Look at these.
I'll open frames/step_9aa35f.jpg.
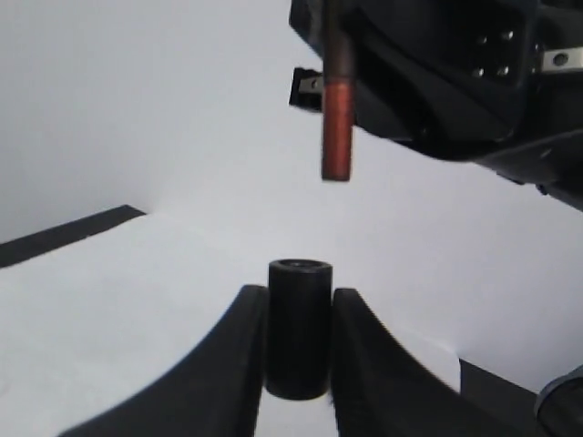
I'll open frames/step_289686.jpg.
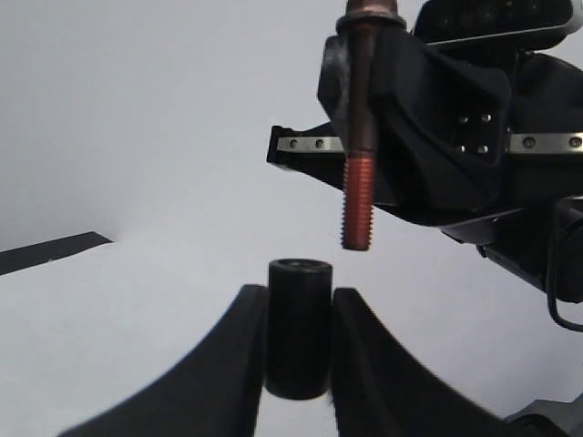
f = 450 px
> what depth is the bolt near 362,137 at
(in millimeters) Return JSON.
{"result_mm": 129}
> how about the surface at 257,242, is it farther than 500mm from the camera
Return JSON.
{"result": true}
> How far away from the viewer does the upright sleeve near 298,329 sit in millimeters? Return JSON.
{"result_mm": 111}
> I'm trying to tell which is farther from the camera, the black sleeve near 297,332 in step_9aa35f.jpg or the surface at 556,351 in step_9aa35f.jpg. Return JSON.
{"result": "surface at 556,351 in step_9aa35f.jpg"}
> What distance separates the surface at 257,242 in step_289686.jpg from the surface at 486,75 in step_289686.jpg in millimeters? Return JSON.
{"result_mm": 632}
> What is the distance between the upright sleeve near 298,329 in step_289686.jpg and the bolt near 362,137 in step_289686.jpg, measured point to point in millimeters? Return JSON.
{"result_mm": 56}
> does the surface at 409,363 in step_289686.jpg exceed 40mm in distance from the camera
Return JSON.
{"result": true}
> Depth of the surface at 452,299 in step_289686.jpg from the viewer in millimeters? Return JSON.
{"result_mm": 695}
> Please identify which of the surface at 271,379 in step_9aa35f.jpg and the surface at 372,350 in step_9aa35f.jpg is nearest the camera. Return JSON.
{"result": "surface at 372,350 in step_9aa35f.jpg"}
